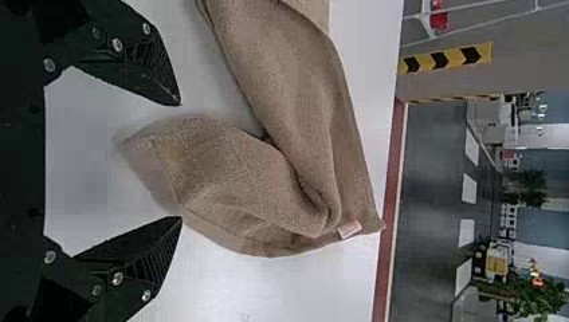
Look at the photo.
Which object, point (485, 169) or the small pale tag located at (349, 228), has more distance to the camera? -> Point (485, 169) is the farther one.
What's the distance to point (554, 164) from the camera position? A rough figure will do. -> 11.1 meters or so.
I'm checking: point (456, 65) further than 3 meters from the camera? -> No
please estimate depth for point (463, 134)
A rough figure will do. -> Roughly 5.6 meters.
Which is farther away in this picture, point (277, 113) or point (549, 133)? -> Point (549, 133) is further away.
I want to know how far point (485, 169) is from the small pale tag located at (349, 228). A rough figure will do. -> 9.7 meters
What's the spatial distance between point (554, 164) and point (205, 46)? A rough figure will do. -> approx 14.9 meters
